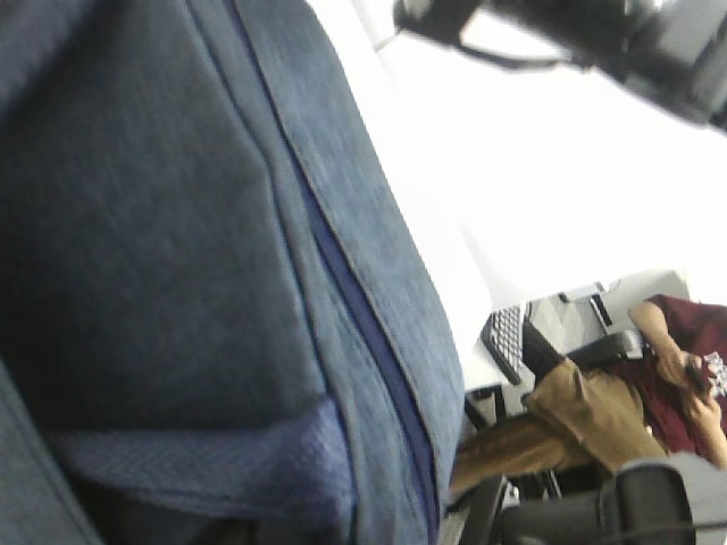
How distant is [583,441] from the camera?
792mm
